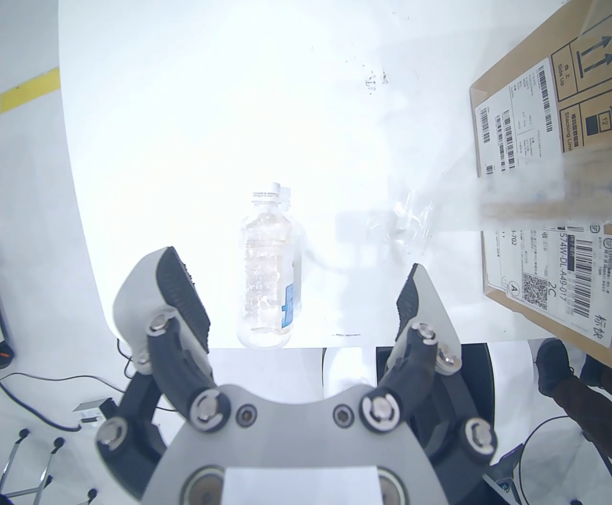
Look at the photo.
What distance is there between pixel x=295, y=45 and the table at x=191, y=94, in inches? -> 5.3 inches
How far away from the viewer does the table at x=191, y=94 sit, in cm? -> 26.6 centimeters
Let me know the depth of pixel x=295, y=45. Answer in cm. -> 24.5 centimeters
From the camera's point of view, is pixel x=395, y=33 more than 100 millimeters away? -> yes
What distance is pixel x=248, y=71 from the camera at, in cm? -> 25.5 centimeters
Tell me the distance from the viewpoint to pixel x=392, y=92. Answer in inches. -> 9.6 inches
